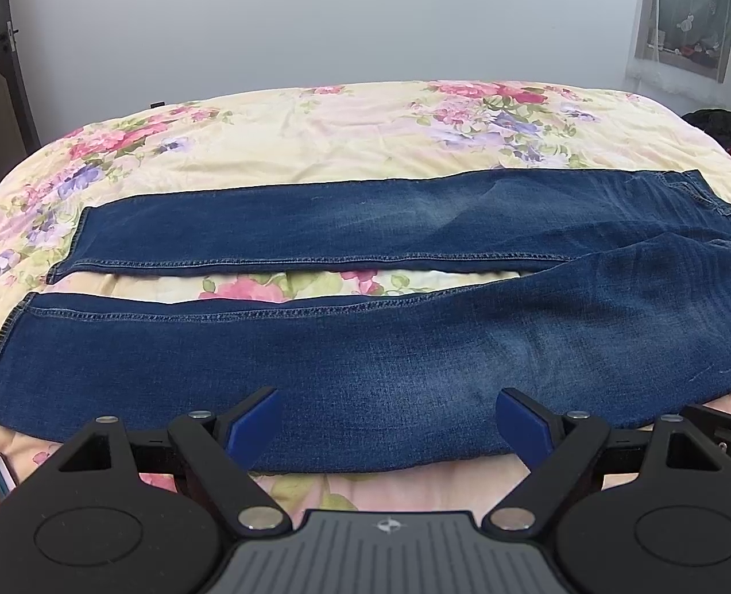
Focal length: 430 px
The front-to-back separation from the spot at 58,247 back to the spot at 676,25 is 112 centimeters.
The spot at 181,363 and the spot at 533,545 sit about 35 centimeters from each other.
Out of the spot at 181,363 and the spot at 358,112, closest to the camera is the spot at 181,363.
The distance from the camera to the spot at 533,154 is 66 centimeters.
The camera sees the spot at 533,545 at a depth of 5 centimeters.
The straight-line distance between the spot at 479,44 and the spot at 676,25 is 132 centimeters.
